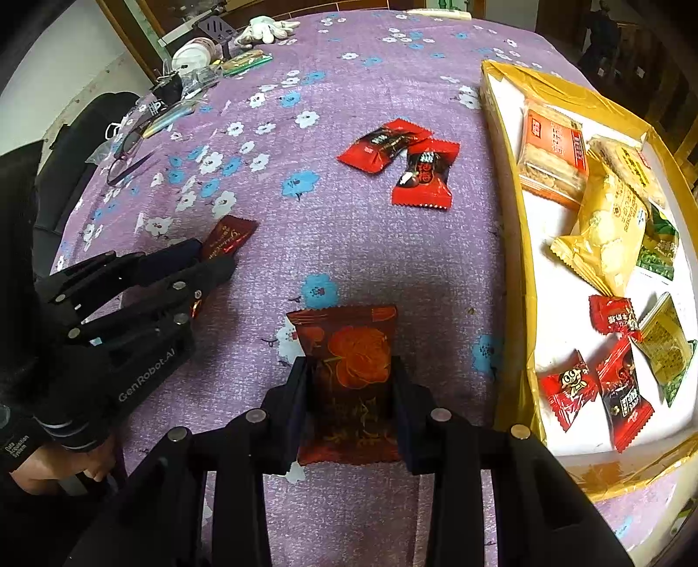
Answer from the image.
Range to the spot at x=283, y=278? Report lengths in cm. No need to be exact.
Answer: 16
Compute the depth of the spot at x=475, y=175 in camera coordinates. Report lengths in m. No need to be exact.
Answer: 0.16
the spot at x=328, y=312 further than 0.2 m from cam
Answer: No
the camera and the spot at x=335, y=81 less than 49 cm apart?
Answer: Yes
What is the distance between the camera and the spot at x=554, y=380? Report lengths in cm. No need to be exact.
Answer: 10
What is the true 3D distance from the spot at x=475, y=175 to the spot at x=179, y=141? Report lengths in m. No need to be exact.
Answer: 0.32
